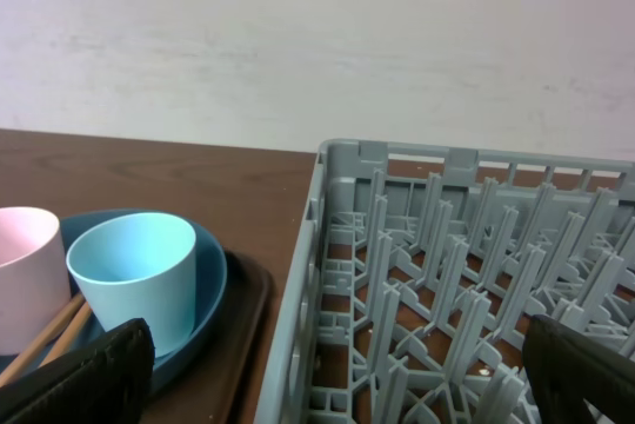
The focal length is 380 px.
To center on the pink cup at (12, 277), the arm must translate left.
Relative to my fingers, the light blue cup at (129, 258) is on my left.
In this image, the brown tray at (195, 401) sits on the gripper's left.
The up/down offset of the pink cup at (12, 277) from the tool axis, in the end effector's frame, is 0.060 m down.
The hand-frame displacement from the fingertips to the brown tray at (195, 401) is 0.087 m left, 0.143 m down and 0.100 m forward.
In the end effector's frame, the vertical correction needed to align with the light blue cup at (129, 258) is 0.076 m down.
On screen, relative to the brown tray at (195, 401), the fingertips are higher.
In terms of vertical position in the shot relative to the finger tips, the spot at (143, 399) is further down.
